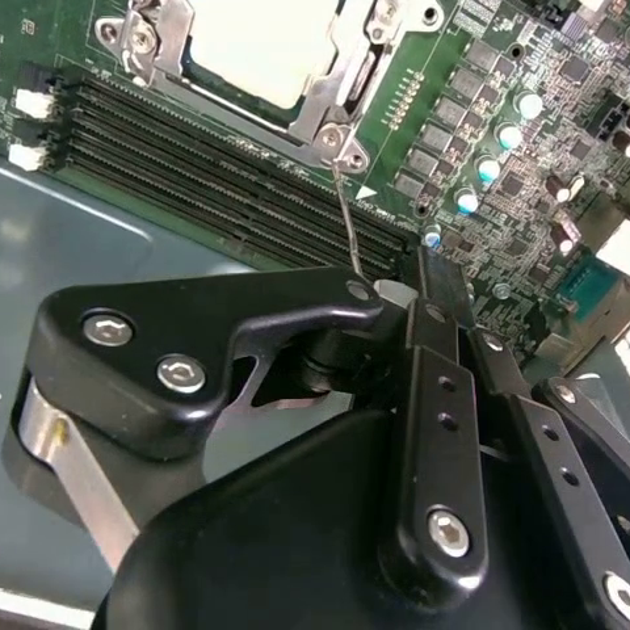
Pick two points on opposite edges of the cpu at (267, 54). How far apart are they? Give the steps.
Physical span: about 4.8 cm
Opposite edges: (190, 54), (334, 54)
Span in pixels = 334 - 190 = 144 px
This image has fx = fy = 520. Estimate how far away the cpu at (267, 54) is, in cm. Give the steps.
Depth = focal length * physical span / span in pixels = 520 * 4.8 / 144 = 17.3 cm
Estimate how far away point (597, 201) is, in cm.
20.4
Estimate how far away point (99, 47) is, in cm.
17.9
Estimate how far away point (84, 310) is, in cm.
7.3
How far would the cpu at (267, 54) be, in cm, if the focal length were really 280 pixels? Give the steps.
Depth = focal length * physical span / span in pixels = 280 * 4.8 / 144 = 9.3 cm
